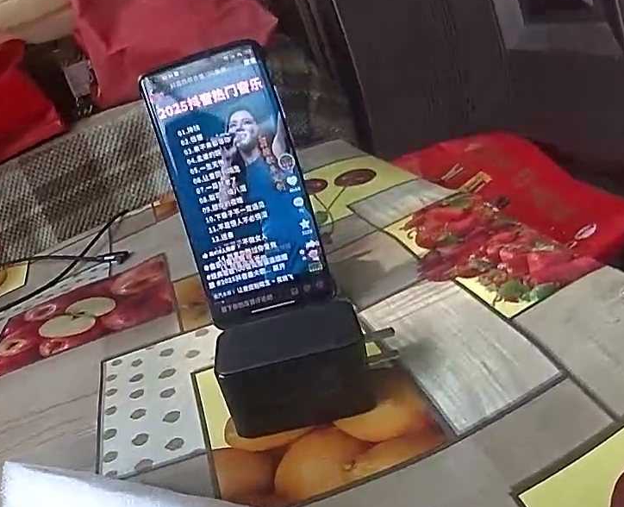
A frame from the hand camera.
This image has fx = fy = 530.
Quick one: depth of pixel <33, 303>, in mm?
462 mm
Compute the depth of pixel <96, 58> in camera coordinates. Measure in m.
0.670 m
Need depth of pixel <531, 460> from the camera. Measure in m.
0.178 m
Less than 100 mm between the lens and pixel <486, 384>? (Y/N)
N
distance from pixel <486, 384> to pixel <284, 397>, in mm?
90 mm
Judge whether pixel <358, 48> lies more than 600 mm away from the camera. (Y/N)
Y
